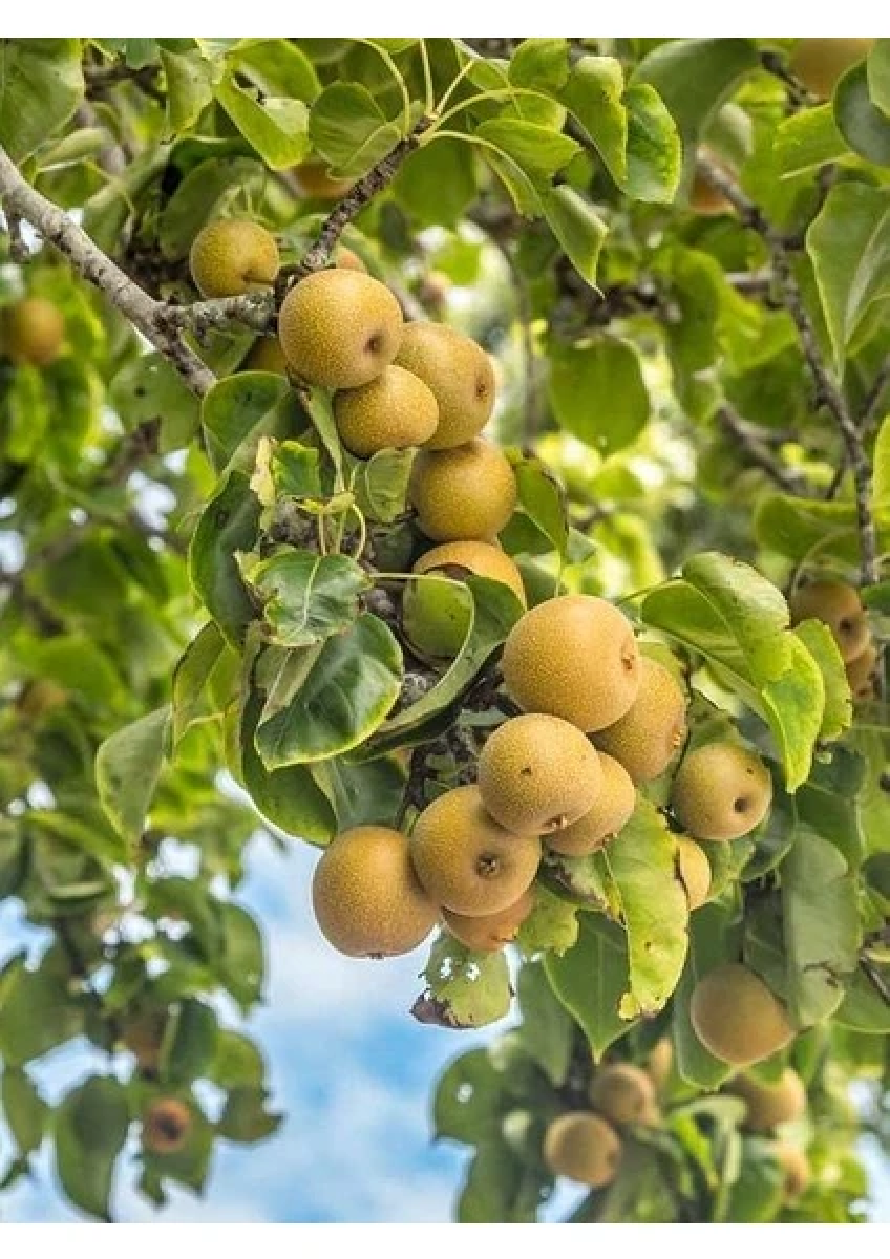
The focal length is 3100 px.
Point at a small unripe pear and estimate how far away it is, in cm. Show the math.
Pixel: (338, 328)
Edges: (280, 336), (401, 317)
Size in pixels = √((401 - 280)² + (336 - 317)²) = 122 px
Physical size ≈ 5.7 cm
Depth = focal length · physical size / size in pixels = 3100 · 5.7 / 122 = 144.8 cm
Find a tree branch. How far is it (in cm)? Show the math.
Pixel: (813, 361)
Edges: (700, 156), (876, 580)
Size in pixels = √((876 - 700)² + (580 - 156)²) = 459 px
Physical size ≈ 28.5 cm
Depth = focal length · physical size / size in pixels = 3100 · 28.5 / 459 = 192.5 cm
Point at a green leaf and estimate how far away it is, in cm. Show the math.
Pixel: (649, 909)
Edges: (643, 800), (655, 1012)
Size in pixels = √((655 - 643)² + (1012 - 800)²) = 212 px
Physical size ≈ 10.0 cm
Depth = focal length · physical size / size in pixels = 3100 · 10.0 / 212 = 146.2 cm
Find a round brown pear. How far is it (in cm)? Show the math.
Pixel: (574, 662)
Edges: (509, 634), (639, 689)
Size in pixels = √((639 - 509)² + (689 - 634)²) = 141 px
Physical size ≈ 6.4 cm
Depth = focal length · physical size / size in pixels = 3100 · 6.4 / 141 = 140.7 cm
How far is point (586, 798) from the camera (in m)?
1.380
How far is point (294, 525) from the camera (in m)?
1.434
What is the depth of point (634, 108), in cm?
155.2
